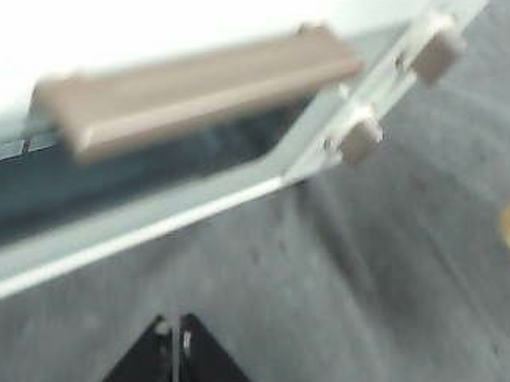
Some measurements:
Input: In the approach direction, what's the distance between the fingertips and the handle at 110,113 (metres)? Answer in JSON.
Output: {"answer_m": 0.111}
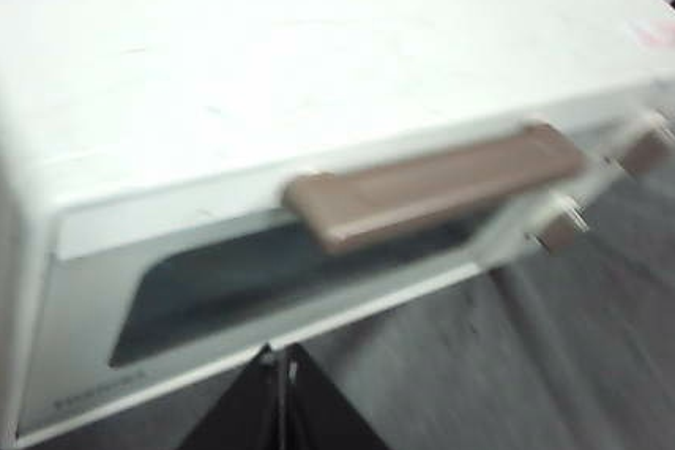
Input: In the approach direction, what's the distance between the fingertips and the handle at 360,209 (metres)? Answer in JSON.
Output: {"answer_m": 0.113}
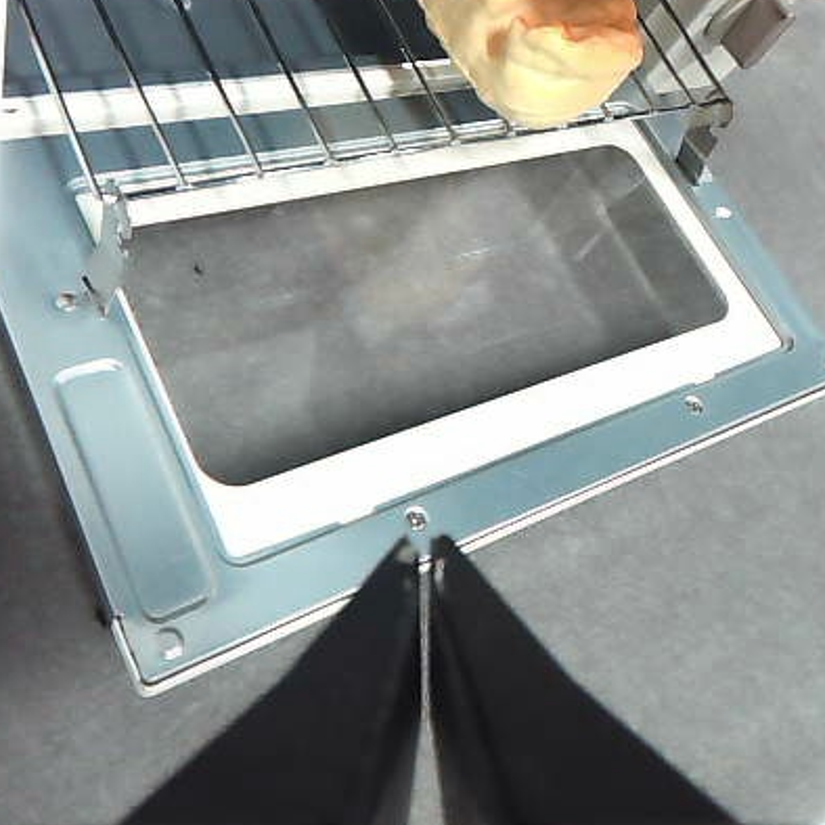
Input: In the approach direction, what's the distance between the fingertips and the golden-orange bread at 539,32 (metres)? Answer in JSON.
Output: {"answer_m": 0.190}
